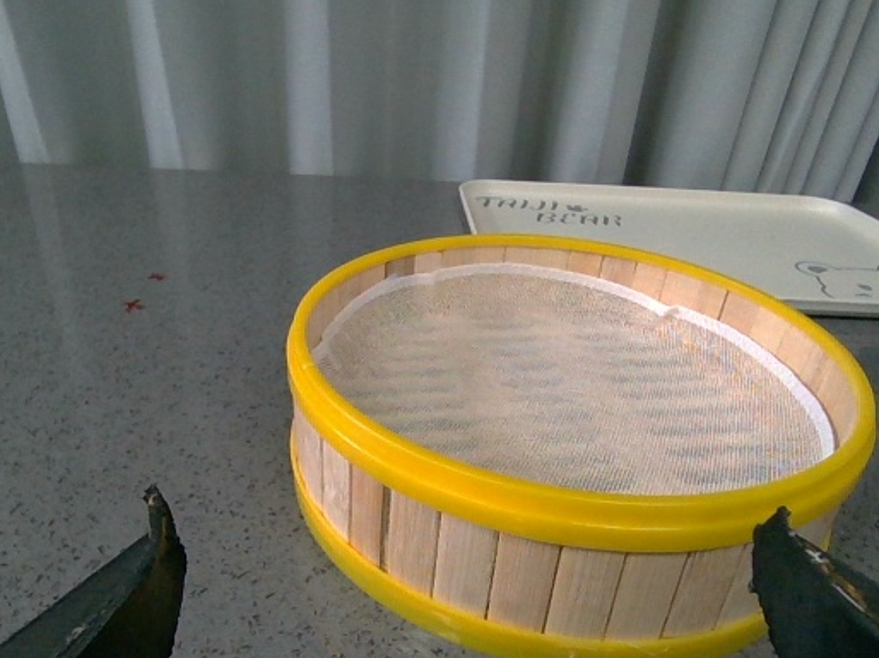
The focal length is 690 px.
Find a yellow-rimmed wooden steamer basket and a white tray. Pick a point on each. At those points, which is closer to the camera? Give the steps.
Yellow-rimmed wooden steamer basket: pixel (551, 575), depth ≈ 19.0 cm
White tray: pixel (818, 253), depth ≈ 57.6 cm
Compare the depths: 19.0 < 57.6
Closer to the camera: yellow-rimmed wooden steamer basket
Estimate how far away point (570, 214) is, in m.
0.645
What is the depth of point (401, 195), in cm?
68.2
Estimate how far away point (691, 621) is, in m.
0.201
